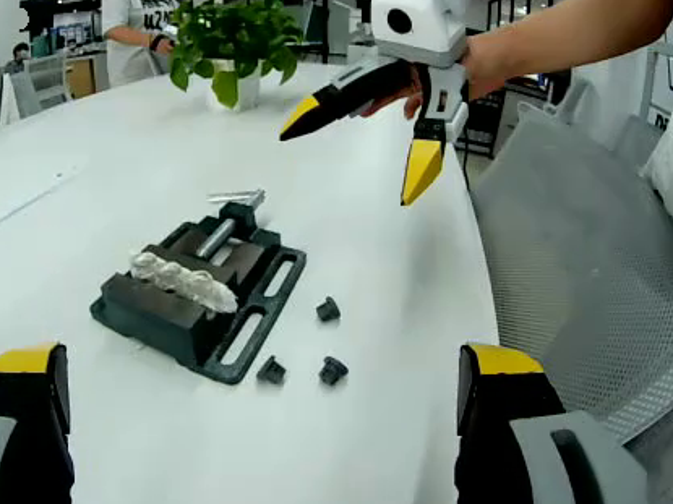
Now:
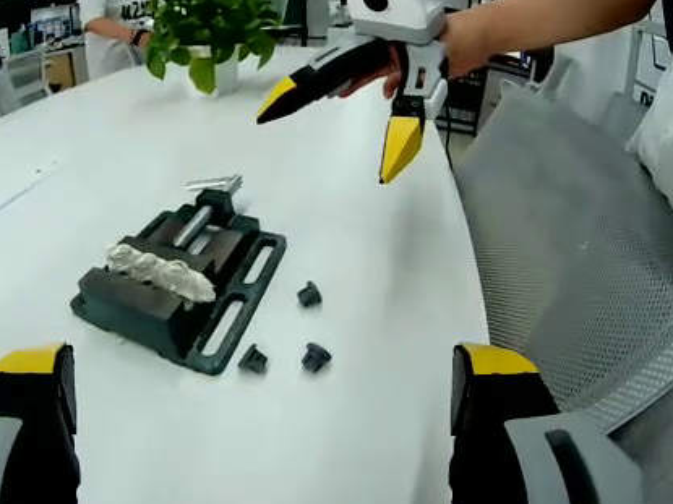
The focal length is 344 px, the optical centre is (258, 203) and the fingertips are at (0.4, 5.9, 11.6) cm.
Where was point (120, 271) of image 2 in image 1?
[143, 278]
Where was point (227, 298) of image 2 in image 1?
[247, 310]
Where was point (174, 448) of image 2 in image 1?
[187, 453]
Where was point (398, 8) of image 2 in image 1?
[421, 31]
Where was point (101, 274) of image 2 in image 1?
[123, 280]
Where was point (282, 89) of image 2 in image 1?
[306, 108]
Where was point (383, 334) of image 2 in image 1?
[398, 349]
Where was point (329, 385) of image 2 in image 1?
[344, 398]
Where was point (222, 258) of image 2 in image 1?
[244, 270]
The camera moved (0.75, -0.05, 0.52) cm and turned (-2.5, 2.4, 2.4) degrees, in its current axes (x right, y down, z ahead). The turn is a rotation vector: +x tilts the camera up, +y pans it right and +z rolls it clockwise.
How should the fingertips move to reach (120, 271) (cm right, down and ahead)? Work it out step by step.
In image 1: (143, 278)
Lens distortion: too large to triangulate
Depth ~ 22.2 cm
Right of the camera ~ -9.6 cm
Down from the camera ~ 4.7 cm
Offset = (right, down, depth) - fingertips = (-9.6, 4.7, 22.2) - (0.4, 5.9, 11.6) = (-10.0, -1.2, 10.6) cm
Is that point where the fingertips would close? no
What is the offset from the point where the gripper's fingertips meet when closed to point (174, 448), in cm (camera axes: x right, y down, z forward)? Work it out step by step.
In image 1: (187, 453)
Lens distortion: too large to triangulate
Depth ~ 15.6 cm
Right of the camera ~ -4.8 cm
Down from the camera ~ 14.1 cm
Offset = (right, down, depth) - fingertips = (-4.8, 14.1, 15.6) - (0.4, 5.9, 11.6) = (-5.2, 8.2, 4.0) cm
Is that point where the fingertips would close? no
